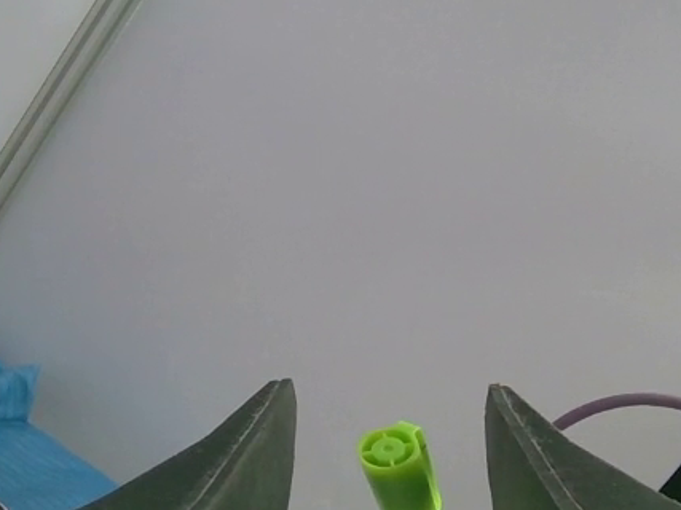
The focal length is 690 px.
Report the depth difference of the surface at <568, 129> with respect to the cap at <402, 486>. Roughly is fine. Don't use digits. twenty-four inches
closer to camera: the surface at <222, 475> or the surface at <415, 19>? the surface at <222, 475>
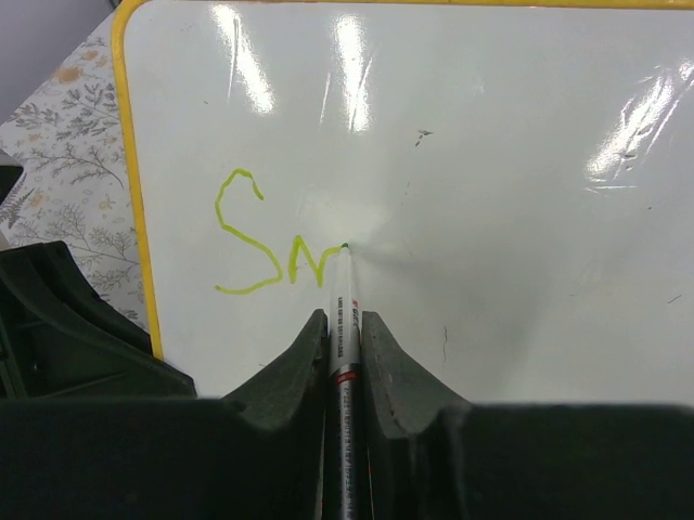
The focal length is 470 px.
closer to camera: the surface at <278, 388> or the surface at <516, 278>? the surface at <278, 388>
